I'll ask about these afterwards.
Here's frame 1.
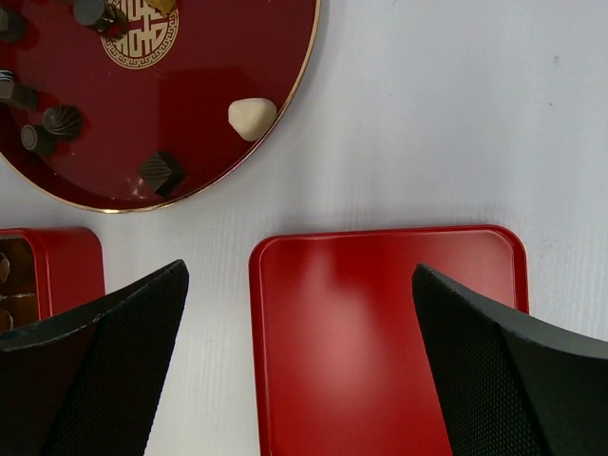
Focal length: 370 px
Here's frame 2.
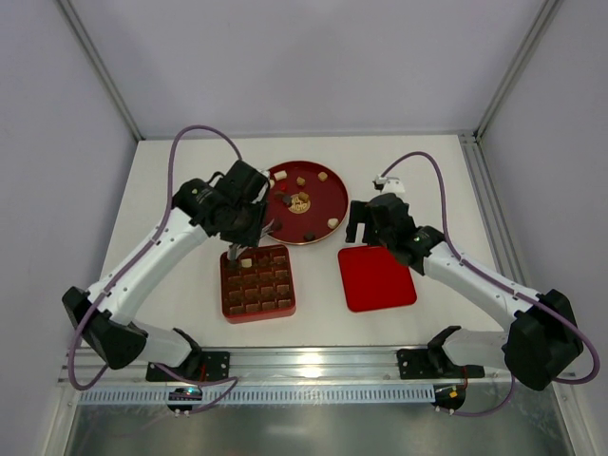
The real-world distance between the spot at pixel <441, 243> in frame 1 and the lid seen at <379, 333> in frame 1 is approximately 75 mm.
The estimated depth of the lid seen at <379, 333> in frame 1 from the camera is 260 mm.
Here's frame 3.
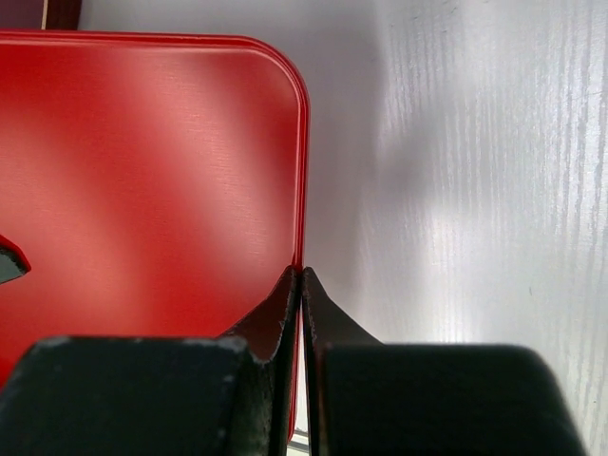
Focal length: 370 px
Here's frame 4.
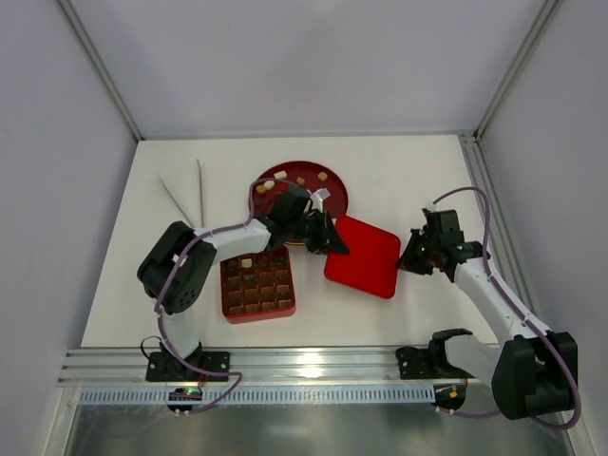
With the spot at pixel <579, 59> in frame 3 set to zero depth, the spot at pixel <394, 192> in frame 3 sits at 49 mm.
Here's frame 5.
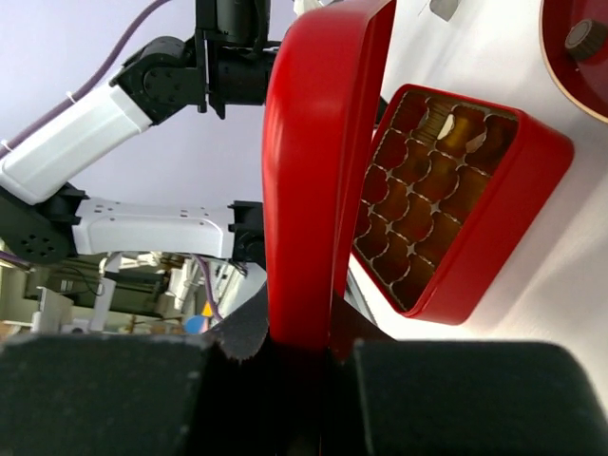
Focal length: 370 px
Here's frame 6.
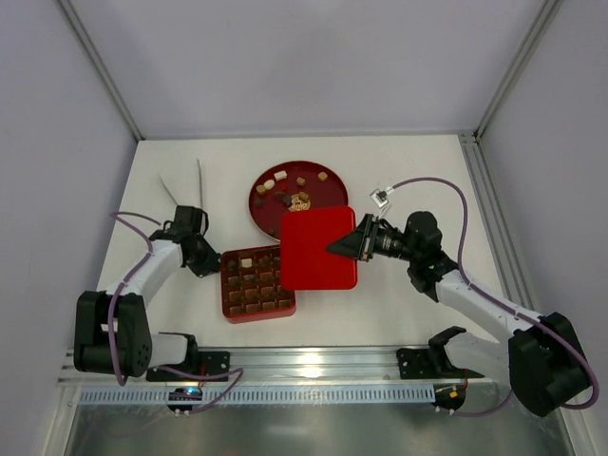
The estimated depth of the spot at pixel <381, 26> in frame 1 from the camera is 258 mm.
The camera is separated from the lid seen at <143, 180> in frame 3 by 149 mm.
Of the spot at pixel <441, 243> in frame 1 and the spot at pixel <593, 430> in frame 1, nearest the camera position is the spot at pixel <593, 430> in frame 1.
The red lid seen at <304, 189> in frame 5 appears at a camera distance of 63 mm.
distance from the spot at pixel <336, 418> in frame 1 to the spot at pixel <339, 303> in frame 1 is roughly 84 mm
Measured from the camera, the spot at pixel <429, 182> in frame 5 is 348 mm away.
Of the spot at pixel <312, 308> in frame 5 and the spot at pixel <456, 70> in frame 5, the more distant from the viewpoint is the spot at pixel <456, 70> in frame 5.
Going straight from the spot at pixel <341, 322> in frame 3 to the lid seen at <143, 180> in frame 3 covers 103 mm.
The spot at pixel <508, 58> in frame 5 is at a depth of 344 mm.
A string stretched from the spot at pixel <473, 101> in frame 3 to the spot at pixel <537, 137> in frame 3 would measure 30 mm.
